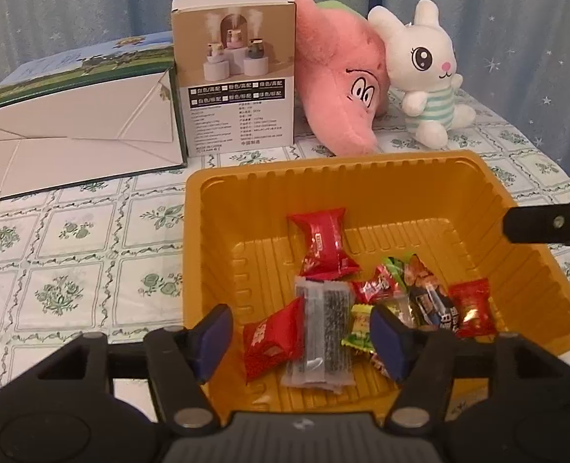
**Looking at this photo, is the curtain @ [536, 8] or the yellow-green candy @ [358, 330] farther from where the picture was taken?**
The curtain.

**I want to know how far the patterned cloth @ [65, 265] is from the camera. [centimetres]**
30.7cm.

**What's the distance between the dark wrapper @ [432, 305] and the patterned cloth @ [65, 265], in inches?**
12.7in.

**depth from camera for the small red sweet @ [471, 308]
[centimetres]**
24.8cm.

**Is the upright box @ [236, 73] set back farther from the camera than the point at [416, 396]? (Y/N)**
Y.

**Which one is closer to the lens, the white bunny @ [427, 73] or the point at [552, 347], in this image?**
The point at [552, 347].

